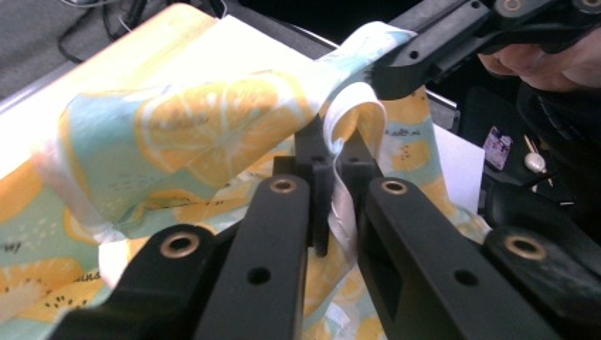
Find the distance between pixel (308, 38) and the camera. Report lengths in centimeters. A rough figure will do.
136 cm
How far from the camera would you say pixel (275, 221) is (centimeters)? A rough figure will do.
7 cm
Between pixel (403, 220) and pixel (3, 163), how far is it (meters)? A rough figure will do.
0.44 m
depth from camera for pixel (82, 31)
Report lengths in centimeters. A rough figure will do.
123 cm
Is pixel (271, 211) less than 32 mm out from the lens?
Nope
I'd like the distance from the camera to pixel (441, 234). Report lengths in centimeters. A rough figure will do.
6 cm
